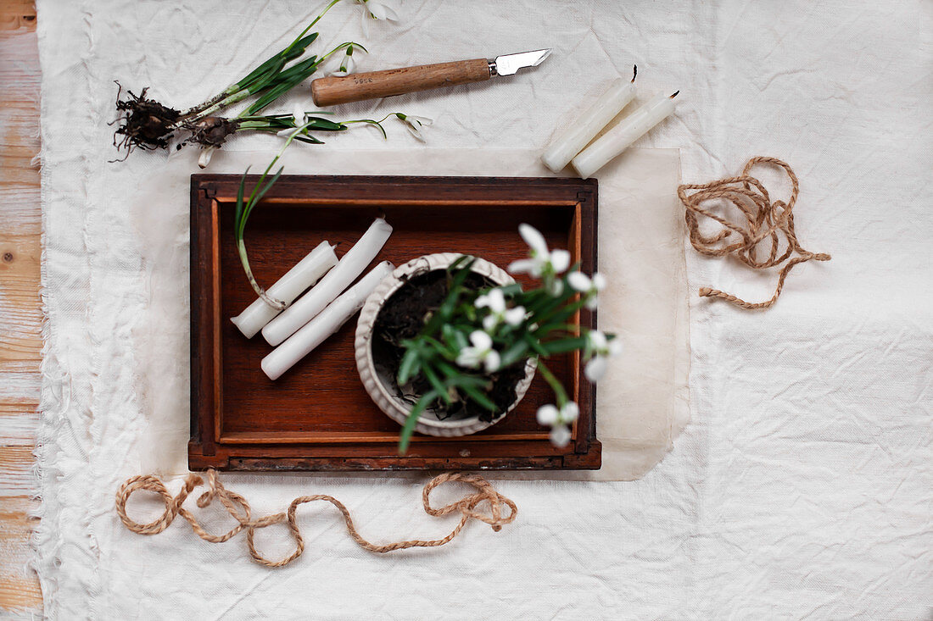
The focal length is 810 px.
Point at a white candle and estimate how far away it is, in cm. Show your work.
Pixel: (324, 324)
Edges: (266, 374), (392, 265)
Size in pixels = sqrt((392 - 266)^2 + (374 - 265)^2) = 167 px
Physical size: about 12.5 cm
Distance = focal length * physical size / size in pixels = 810 * 12.5 / 167 = 60.6 cm
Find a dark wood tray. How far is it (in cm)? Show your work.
Pixel: (328, 373)
Edges: (192, 356), (594, 267)
Size in pixels = sqrt((594 - 192)^2 + (356 - 267)^2) = 412 px
Physical size: about 31.7 cm
Distance = focal length * physical size / size in pixels = 810 * 31.7 / 412 = 62.3 cm
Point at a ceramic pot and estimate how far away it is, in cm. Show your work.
Pixel: (385, 376)
Edges: (411, 260), (430, 434)
Size in pixels = sqrt((430 - 411)^2 + (434 - 260)^2) = 175 px
Physical size: about 12.0 cm
Distance = focal length * physical size / size in pixels = 810 * 12.0 / 175 = 55.5 cm
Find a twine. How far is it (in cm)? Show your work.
Pixel: (290, 519)
Edges: (117, 511), (516, 513)
Size in pixels = sqrt((516 - 117)^2 + (513 - 511)^2) = 399 px
Physical size: about 31.1 cm
Distance = focal length * physical size / size in pixels = 810 * 31.1 / 399 = 63.1 cm
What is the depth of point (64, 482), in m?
0.634
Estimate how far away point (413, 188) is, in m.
0.614
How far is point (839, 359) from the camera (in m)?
0.664
